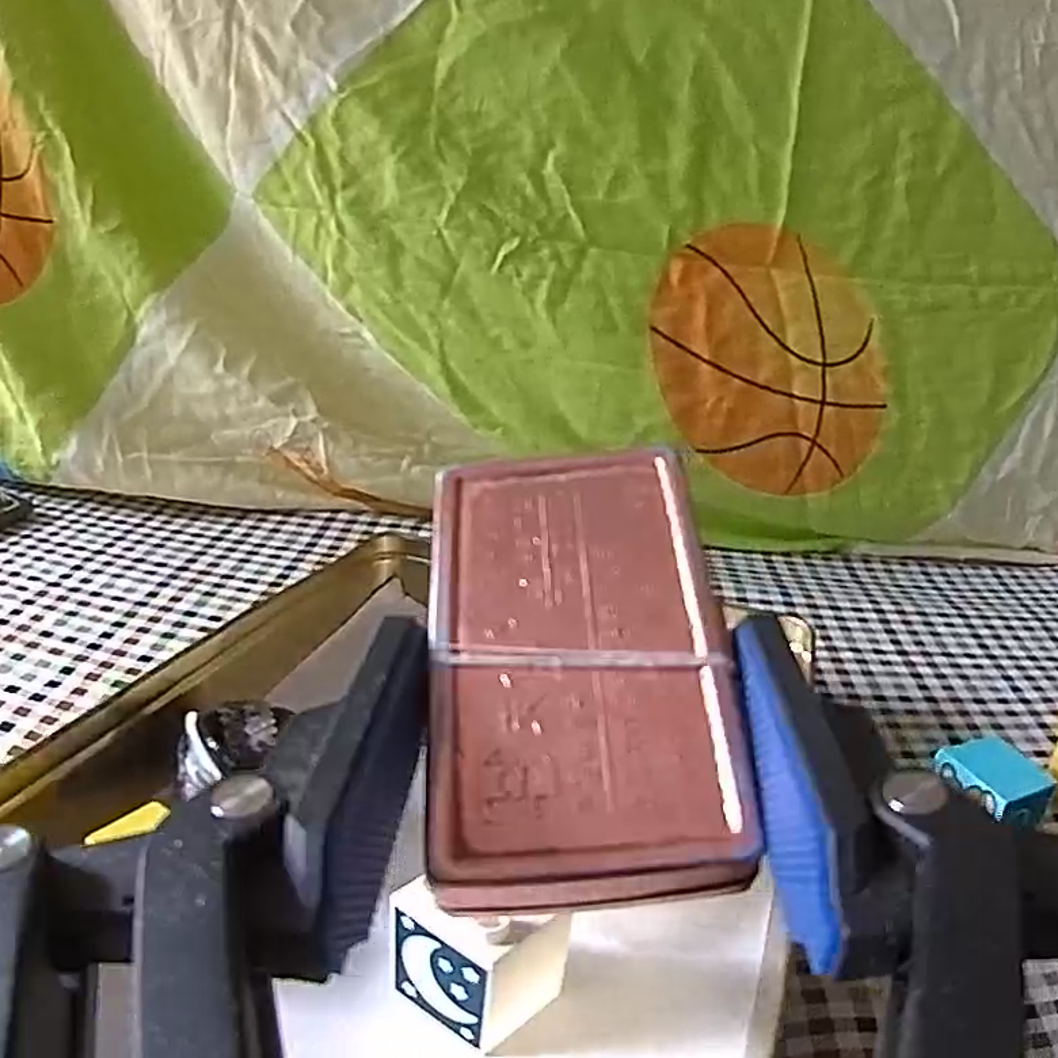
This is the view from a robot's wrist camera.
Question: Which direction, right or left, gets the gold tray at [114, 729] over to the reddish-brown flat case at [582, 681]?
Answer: Right

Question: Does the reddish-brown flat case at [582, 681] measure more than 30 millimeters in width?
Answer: Yes

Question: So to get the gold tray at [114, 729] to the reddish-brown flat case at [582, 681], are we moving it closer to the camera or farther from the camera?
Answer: Closer

